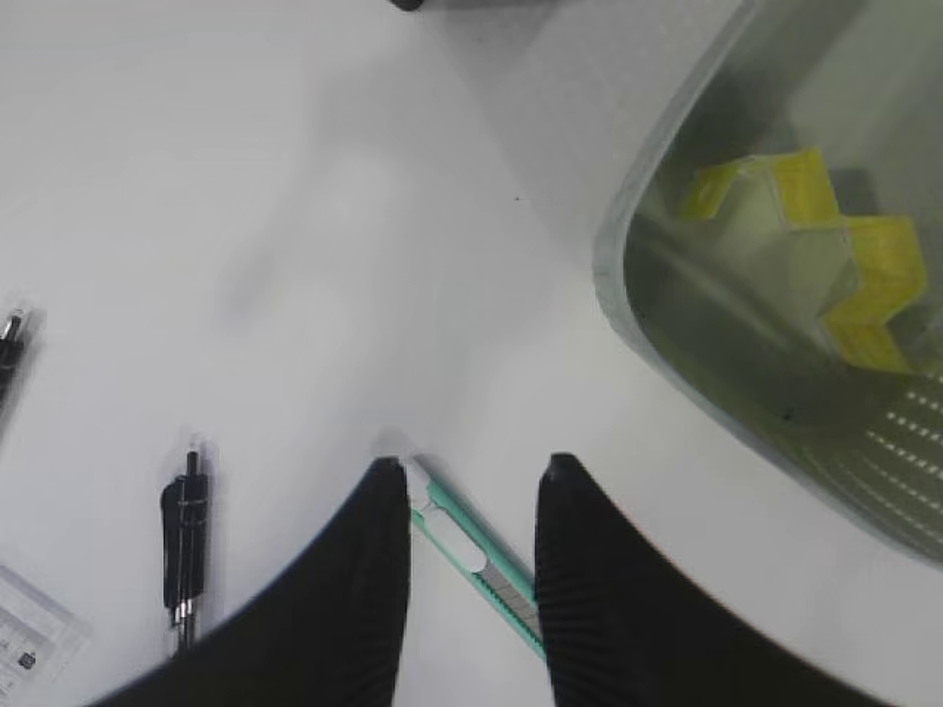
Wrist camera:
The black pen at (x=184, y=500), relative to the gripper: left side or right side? left
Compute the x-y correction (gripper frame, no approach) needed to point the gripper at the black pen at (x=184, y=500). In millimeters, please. 99mm to the left, 91mm down
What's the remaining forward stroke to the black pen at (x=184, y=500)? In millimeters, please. 114mm
